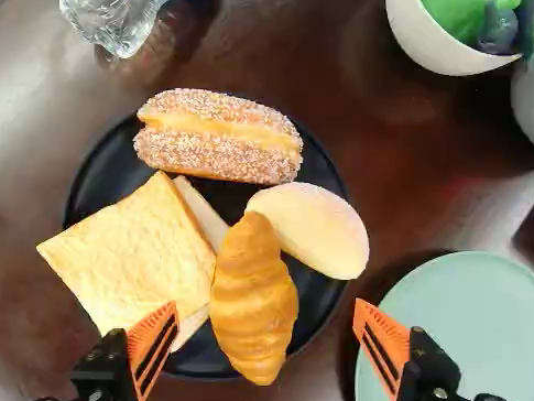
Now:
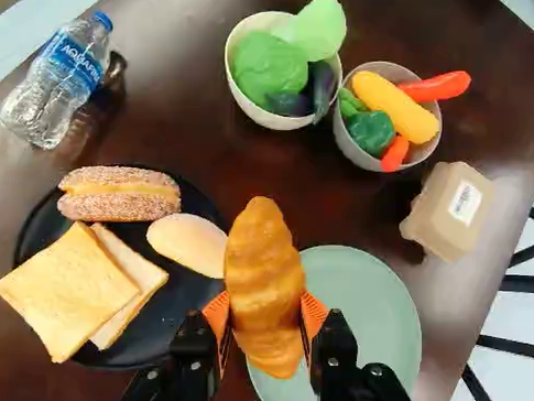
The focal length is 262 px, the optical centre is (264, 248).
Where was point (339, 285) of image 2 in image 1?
[479, 307]
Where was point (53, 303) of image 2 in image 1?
[119, 284]
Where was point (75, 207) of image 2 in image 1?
[161, 149]
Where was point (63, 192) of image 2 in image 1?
[143, 123]
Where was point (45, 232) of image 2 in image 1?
[113, 180]
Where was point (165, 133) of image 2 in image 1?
[279, 57]
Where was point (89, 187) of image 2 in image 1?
[186, 121]
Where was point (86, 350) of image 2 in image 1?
hidden
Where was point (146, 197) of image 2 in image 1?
[265, 149]
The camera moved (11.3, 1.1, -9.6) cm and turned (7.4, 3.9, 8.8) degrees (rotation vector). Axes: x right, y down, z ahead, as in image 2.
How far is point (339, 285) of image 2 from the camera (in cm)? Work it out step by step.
In image 1: (479, 307)
Lens distortion: small
Corrected for the turn = (479, 307) rotated by (-7.4, -3.9, -8.8) degrees = (465, 307)
Disparity in x = 465 - 339 = 126 px
Pixels from centre = 465 - 264 = 201 px
Depth = (focal length * move right - pixels from centre * move ahead) / disparity = (262 * 11.3 - 201 * (-9.6)) / 126 = (2960.6 - (-1929.6)) / 126 = 4890.2 / 126 = 38.8 cm
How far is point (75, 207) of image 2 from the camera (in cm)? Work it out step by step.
In image 1: (161, 149)
Lens distortion: small
Corrected for the turn = (161, 149) rotated by (-7.4, -3.9, -8.8) degrees = (133, 201)
Disparity in x = 133 - 75 = 58 px
Pixels from centre = 133 - 264 = -131 px
Depth = (focal length * move right - pixels from centre * move ahead) / disparity = (262 * 11.3 - (-131) * (-9.6)) / 58 = (2960.6 - 1257.6) / 58 = 1703 / 58 = 29.4 cm
